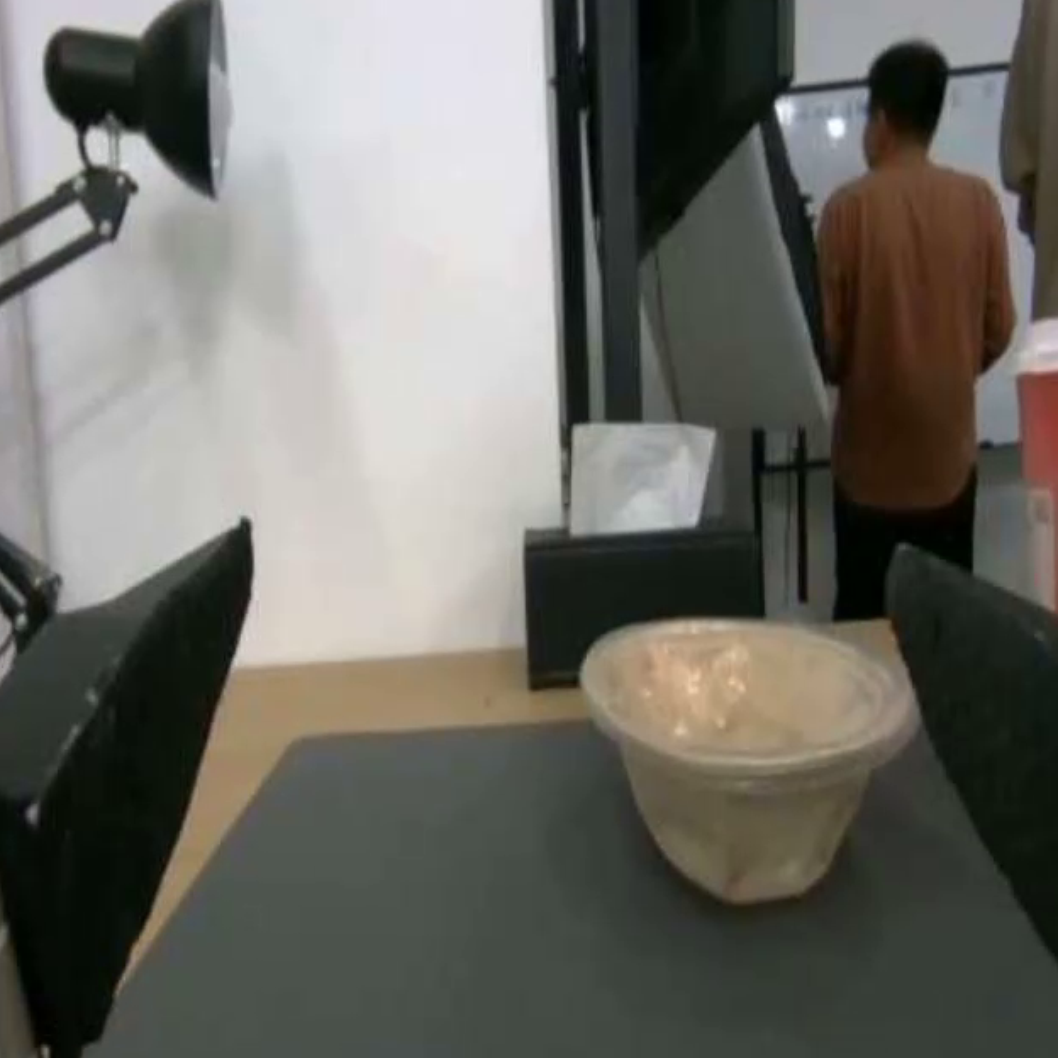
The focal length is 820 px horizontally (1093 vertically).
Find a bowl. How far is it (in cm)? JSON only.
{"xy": [740, 770], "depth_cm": 31.4}
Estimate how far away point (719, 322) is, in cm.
182.5
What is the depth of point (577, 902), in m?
0.379
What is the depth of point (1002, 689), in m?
0.100
